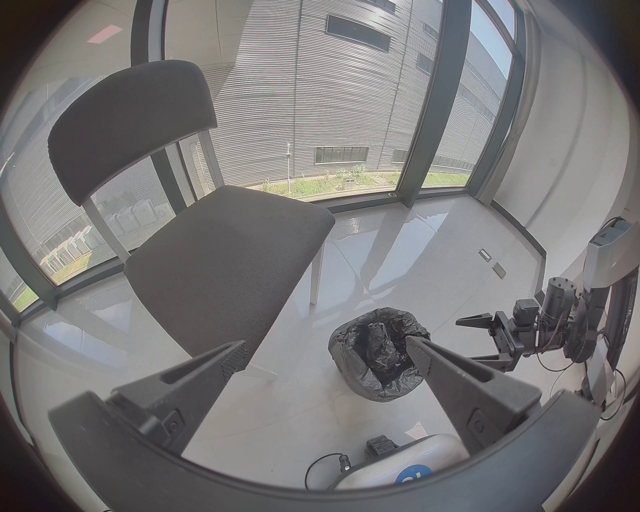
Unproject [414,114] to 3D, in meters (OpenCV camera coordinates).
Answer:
(0.624, -0.932, 0.855)

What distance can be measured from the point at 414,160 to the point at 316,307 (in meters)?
1.210

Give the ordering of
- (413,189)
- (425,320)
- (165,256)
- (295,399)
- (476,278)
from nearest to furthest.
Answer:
(165,256) → (295,399) → (425,320) → (476,278) → (413,189)

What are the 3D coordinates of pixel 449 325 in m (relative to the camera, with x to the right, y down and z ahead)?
(0.607, 0.331, 0.667)

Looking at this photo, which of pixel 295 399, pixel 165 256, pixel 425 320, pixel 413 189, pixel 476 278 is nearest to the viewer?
pixel 165 256

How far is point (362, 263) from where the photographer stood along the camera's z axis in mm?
869

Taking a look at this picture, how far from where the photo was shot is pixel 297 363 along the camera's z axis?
54.2cm

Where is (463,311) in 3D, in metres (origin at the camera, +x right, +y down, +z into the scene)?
(0.741, 0.288, 0.718)

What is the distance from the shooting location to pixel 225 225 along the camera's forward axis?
12.76 inches

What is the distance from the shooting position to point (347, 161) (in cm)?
95.8

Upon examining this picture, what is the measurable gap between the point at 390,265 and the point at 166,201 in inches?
44.93

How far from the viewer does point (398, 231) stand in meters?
1.069

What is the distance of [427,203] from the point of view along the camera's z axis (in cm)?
139.6

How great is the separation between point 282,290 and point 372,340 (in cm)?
31.5

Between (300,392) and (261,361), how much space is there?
0.170m

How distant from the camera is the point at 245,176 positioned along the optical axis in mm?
776

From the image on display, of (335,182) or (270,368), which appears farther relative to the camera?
(335,182)

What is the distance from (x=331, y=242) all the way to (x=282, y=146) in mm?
558

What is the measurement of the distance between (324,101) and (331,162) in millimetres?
338

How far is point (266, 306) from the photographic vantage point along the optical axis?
0.758 ft

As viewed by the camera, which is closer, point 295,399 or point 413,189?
point 295,399

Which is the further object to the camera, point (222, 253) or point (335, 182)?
point (335, 182)

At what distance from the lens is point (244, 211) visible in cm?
35.8
